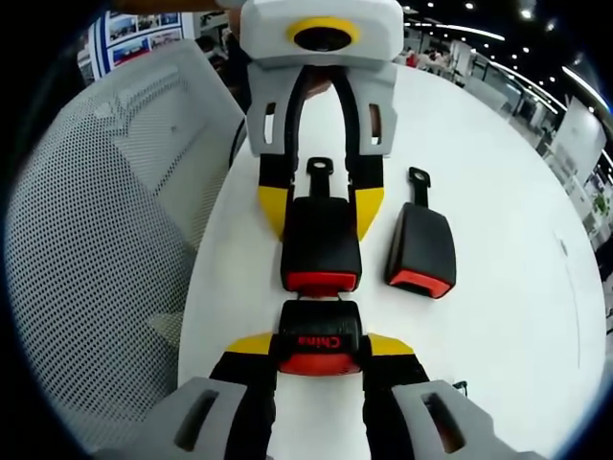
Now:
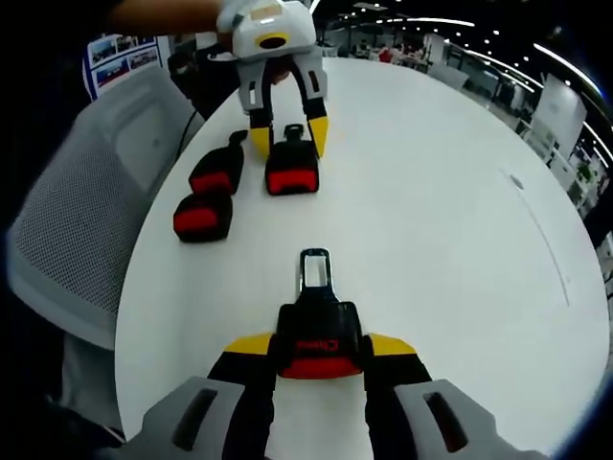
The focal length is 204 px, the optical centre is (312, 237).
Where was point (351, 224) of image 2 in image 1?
[472, 334]
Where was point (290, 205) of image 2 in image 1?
[420, 313]
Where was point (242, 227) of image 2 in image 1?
hidden
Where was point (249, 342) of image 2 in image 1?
on the gripper
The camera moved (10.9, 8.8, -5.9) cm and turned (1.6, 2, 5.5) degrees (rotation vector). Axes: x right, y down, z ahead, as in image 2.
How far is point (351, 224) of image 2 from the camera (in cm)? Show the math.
Match in image 1: (472, 334)
Lens distortion: too large to triangulate
Estimated depth ~ 18.5 cm
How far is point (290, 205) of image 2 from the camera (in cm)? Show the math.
Match in image 1: (420, 313)
Lens distortion: too large to triangulate
Estimated depth ~ 19.9 cm
